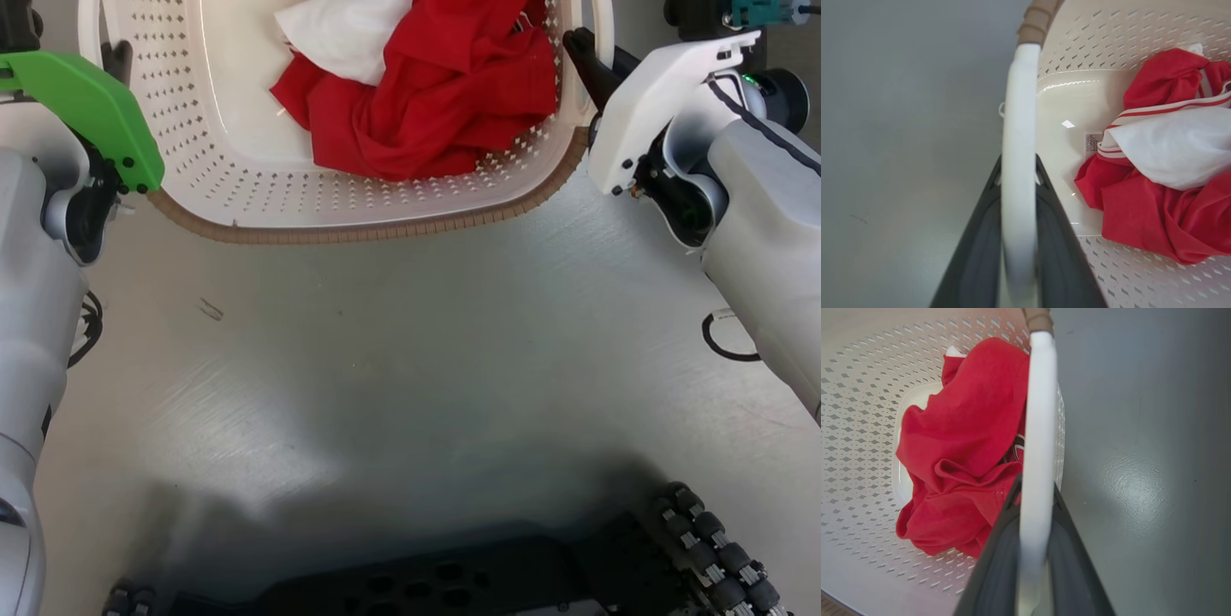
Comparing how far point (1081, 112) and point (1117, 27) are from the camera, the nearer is point (1117, 27).
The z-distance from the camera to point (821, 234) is 27.2 centimetres.
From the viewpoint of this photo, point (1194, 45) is 18.8 centimetres away.
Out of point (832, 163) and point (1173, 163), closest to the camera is point (1173, 163).
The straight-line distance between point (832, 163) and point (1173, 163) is 42.6 centimetres.
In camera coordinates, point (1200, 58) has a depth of 19.2 centimetres.
